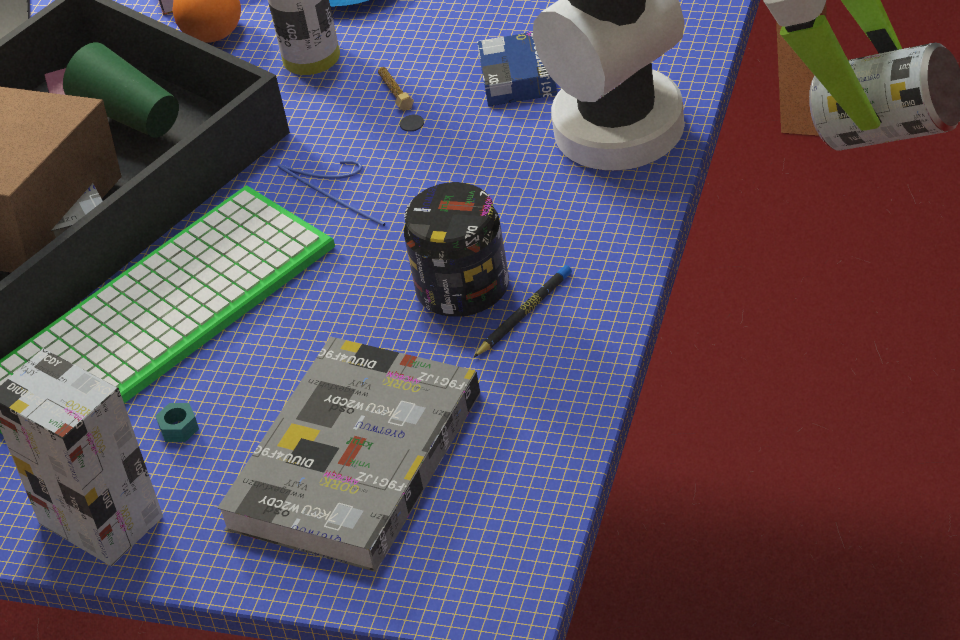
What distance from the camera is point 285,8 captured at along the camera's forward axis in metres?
2.281

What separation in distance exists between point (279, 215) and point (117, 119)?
225 millimetres

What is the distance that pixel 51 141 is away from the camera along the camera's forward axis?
2134mm

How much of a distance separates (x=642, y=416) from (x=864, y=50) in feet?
2.925

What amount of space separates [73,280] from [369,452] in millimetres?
390

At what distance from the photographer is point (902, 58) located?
1823mm

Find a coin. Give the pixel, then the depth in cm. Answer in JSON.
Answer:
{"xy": [411, 123], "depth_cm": 225.7}

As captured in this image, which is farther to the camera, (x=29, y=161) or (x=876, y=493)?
(x=876, y=493)

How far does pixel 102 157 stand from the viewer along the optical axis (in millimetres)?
2203

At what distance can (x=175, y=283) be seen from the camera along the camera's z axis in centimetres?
210.6

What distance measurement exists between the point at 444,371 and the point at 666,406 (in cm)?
128.1

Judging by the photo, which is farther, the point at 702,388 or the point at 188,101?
the point at 702,388

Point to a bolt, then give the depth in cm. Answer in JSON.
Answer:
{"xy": [396, 90], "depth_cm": 228.2}

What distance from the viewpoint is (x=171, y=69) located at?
7.669 feet

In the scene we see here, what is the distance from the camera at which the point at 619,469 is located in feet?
10.264

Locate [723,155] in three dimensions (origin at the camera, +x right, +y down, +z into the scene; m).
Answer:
(0.391, -0.264, 3.579)

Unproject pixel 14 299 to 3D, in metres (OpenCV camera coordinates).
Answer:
(-0.431, -0.019, 2.061)

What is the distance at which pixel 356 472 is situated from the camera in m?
1.887

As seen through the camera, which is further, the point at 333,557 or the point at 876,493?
the point at 876,493
